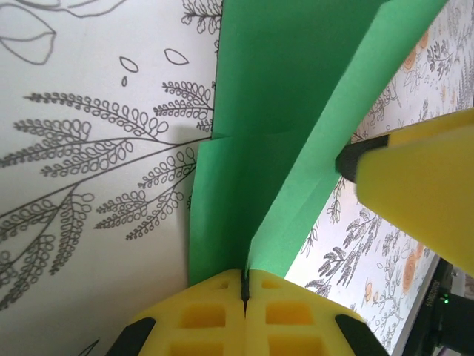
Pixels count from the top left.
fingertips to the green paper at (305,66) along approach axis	0.8 inches
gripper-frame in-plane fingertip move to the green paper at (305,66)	right 0.7 inches, up 2.5 inches
